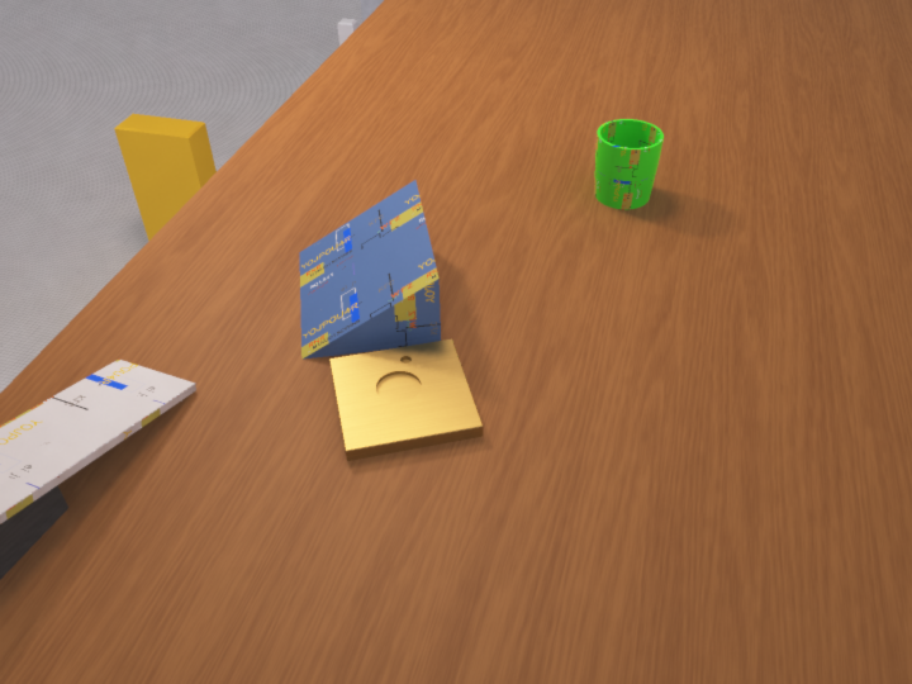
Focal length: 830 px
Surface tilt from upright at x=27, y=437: 75 deg
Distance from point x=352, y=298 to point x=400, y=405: 11.8 cm
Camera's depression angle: 41 deg
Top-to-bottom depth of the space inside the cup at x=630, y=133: 6.5 cm
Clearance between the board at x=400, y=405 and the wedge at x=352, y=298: 0.9 cm
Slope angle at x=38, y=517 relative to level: 90 deg
